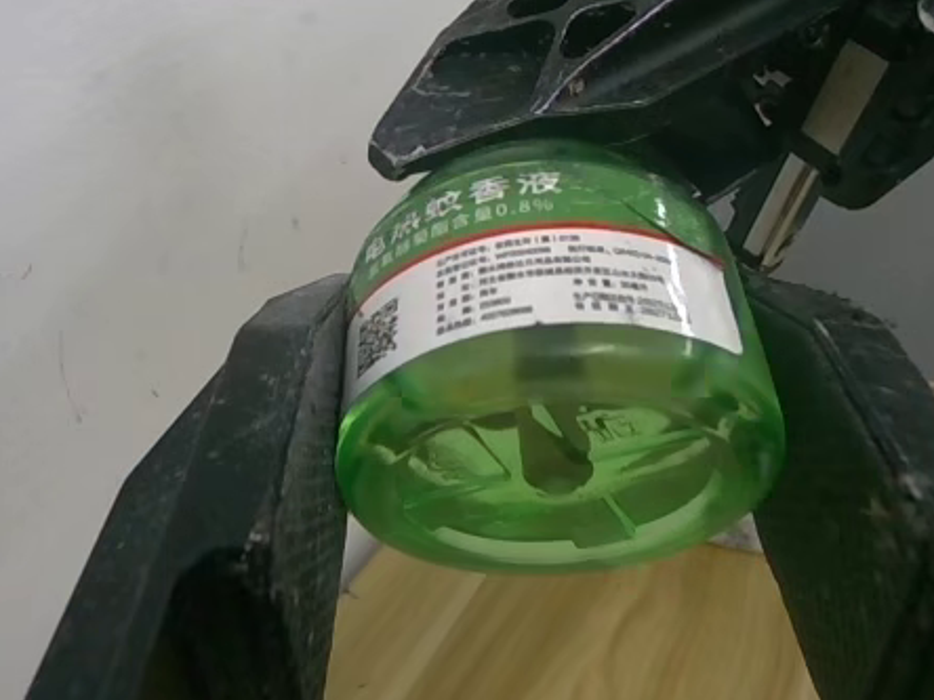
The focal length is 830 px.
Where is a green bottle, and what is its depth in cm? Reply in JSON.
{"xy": [560, 402], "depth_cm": 6.8}
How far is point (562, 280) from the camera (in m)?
0.07
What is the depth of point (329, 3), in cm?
33.1
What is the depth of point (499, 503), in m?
0.08
